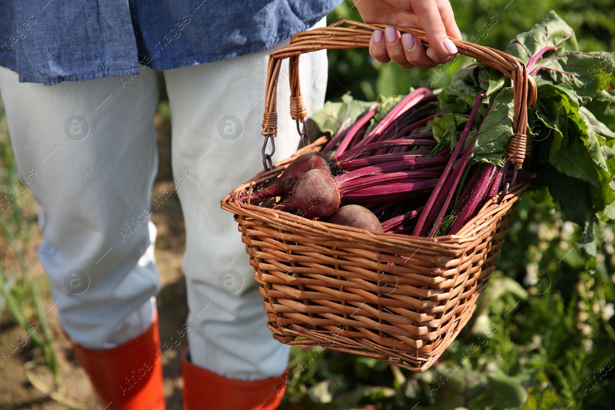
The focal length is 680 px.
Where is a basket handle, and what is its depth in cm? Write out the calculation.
Position in the image: (363, 40)
Edges: (267, 69), (534, 86)
Size in pixels = √((534 − 267)² + (86 − 69)²) = 268 px
Real size ≈ 32.7 cm
Distance from the camera = focal length × real size ÷ size in pixels = 680 × 32.7 ÷ 268 = 83.0 cm
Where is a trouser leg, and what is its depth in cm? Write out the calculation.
Position in the image: (214, 175)
Edges: (224, 374), (233, 59)
Size in pixels = √((233 − 224)² + (374 − 59)²) = 315 px
Real size ≈ 44.8 cm
Distance from the camera = focal length × real size ÷ size in pixels = 680 × 44.8 ÷ 315 = 96.7 cm
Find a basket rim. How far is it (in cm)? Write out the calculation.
Position in the image: (365, 235)
Edges: (223, 201), (488, 230)
Size in pixels = √((488 − 223)² + (230 − 201)²) = 267 px
Real size ≈ 29.5 cm
Distance from the camera = focal length × real size ÷ size in pixels = 680 × 29.5 ÷ 267 = 75.1 cm
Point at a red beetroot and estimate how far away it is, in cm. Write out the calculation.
Position in the image: (295, 175)
Edges: (242, 201), (329, 156)
Size in pixels = √((329 − 242)² + (201 − 156)²) = 98 px
Real size ≈ 12.4 cm
Distance from the camera = focal length × real size ÷ size in pixels = 680 × 12.4 ÷ 98 = 86.0 cm
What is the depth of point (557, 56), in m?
0.935
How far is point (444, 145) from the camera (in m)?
0.908
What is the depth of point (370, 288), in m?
0.759
